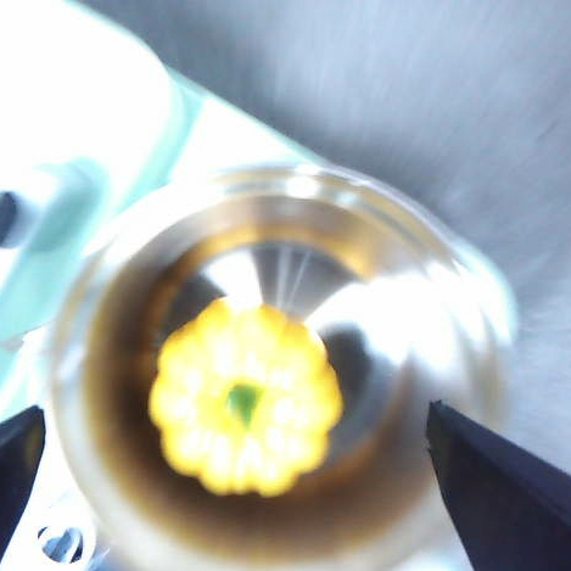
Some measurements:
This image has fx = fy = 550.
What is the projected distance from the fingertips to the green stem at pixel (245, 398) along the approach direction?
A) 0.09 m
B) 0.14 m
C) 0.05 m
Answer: A
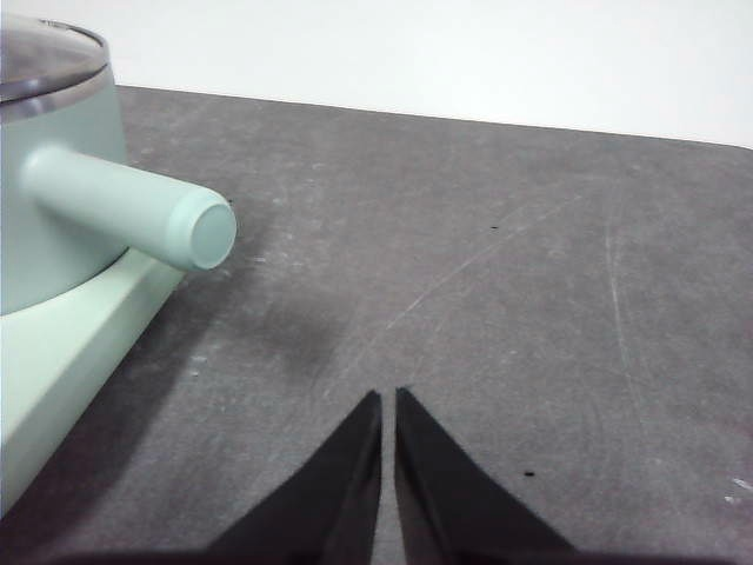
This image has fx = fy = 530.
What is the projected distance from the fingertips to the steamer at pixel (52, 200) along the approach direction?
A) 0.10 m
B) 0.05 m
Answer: A
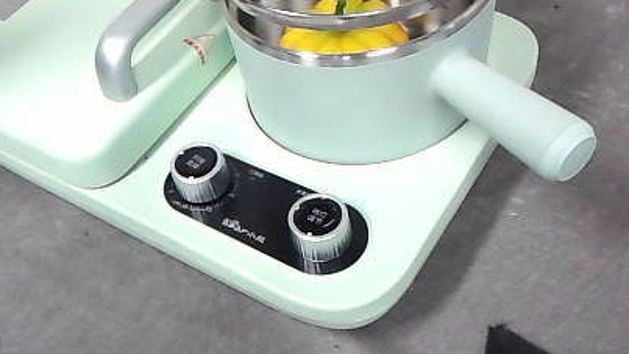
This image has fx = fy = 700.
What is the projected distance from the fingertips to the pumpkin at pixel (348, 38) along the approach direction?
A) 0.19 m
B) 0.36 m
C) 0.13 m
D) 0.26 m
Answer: D
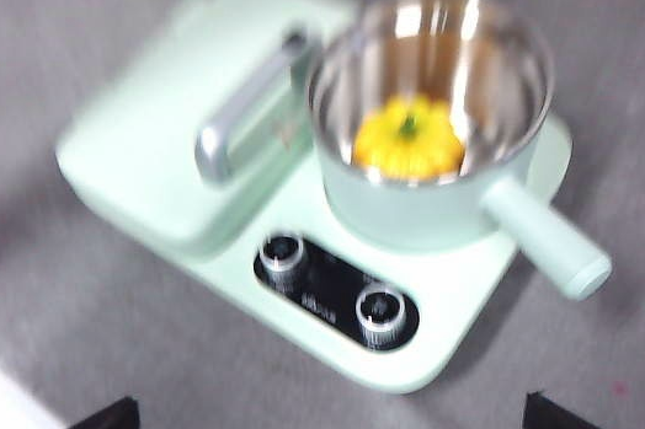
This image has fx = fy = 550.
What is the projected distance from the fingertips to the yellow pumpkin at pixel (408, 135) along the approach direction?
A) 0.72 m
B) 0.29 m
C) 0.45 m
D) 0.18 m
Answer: B
